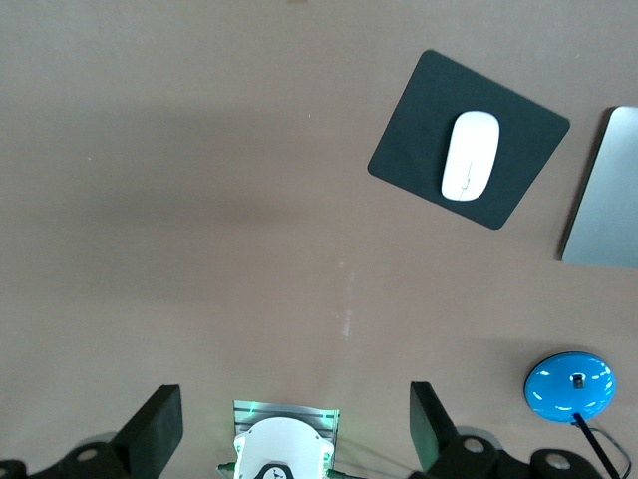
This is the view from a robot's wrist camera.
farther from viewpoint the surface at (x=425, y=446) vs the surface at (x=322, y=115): The surface at (x=322, y=115)
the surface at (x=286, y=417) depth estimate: 71.4 cm
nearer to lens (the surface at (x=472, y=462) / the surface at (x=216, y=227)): The surface at (x=472, y=462)
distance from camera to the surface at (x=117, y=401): 72.3 cm
